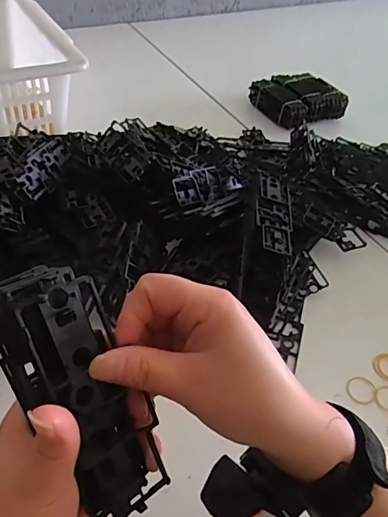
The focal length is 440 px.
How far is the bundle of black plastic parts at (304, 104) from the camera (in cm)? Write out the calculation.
Edge pixels: (258, 109), (342, 92)
True span ≈ 16.3 cm
Span in pixels = √((342 - 258)² + (109 - 92)²) = 86 px
Depth = focal length × true span / span in pixels = 440 × 16.3 / 86 = 83.4 cm
